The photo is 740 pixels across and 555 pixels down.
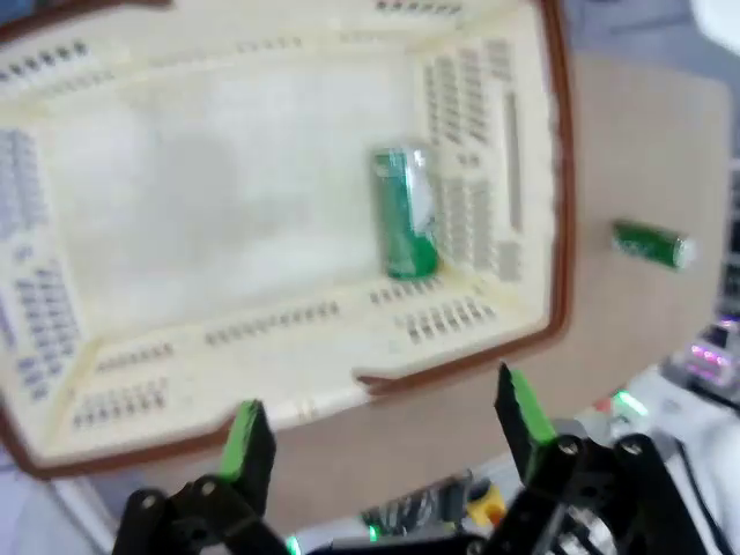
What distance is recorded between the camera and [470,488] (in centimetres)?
80.4

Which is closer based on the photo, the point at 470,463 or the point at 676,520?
the point at 676,520

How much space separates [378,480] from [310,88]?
1.604 feet

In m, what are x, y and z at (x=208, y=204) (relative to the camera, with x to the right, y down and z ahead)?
(-0.150, -0.074, 0.363)

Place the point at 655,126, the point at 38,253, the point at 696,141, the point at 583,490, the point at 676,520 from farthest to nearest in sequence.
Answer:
the point at 696,141 > the point at 655,126 > the point at 38,253 > the point at 583,490 > the point at 676,520

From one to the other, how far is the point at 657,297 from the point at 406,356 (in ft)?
2.080

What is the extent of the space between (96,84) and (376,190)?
0.282m

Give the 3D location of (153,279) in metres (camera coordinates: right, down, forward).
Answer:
(-0.206, -0.005, 0.362)

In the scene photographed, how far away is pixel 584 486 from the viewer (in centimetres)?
9.0

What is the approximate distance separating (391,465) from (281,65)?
19.52 inches

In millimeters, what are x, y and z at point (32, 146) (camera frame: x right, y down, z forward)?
(-290, -118, 262)

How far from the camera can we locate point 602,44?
4.639 feet

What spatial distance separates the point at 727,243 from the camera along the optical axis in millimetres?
736

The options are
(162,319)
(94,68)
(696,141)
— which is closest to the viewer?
(94,68)

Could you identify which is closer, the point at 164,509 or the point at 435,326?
the point at 164,509

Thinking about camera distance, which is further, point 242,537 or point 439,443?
point 439,443

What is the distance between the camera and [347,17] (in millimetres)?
245

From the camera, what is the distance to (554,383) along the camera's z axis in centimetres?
60.5

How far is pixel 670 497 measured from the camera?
7.2 centimetres

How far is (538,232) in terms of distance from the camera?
0.279 metres

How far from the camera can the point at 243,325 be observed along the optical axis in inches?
14.48

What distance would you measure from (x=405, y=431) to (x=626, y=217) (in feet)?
1.502

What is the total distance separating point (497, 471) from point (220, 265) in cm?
75.3
